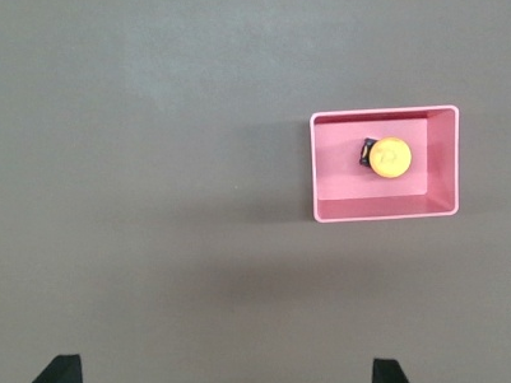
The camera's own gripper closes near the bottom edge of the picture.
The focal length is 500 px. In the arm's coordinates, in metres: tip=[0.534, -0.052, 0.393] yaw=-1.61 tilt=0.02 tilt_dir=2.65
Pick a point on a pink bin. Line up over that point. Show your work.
Pink bin: pixel (351, 192)
Spot straight below the gripper: (254, 197)
Error right in the image ≈ 0.109 m
Error up in the image ≈ 0.004 m
Image right, in the arm's axes = (cos(yaw), sin(yaw)) = (cos(-1.61), sin(-1.61)) = (-0.039, -0.999)
Image up, in the arm's axes = (-sin(yaw), cos(yaw)) = (0.999, -0.039)
Move = error right × image right + error up × image up = 0.109 × (-0.039, -0.999) + 0.004 × (0.999, -0.039) = (0.000, -0.109) m
Goal = tip + move = (0.534, -0.052) + (0.000, -0.109) = (0.534, -0.161) m
Length of the move = √(0.000² + (-0.109)²) = 0.109 m
Lined up before the move (within 0.02 m)? 0.109 ≥ 0.02, so no
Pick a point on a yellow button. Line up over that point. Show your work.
Yellow button: pixel (390, 157)
Spot straight below the gripper: (254, 197)
Error right in the image ≈ 0.131 m
Error up in the image ≈ 0.049 m
Image right, in the arm's axes = (cos(yaw), sin(yaw)) = (cos(-1.61), sin(-1.61)) = (-0.039, -0.999)
Image up, in the arm's axes = (-sin(yaw), cos(yaw)) = (0.999, -0.039)
Move = error right × image right + error up × image up = 0.131 × (-0.039, -0.999) + 0.049 × (0.999, -0.039) = (0.044, -0.133) m
Goal = tip + move = (0.534, -0.052) + (0.044, -0.133) = (0.578, -0.185) m
Length of the move = √(0.044² + (-0.133)²) = 0.140 m
Lined up before the move (within 0.02 m)? 0.140 ≥ 0.02, so no
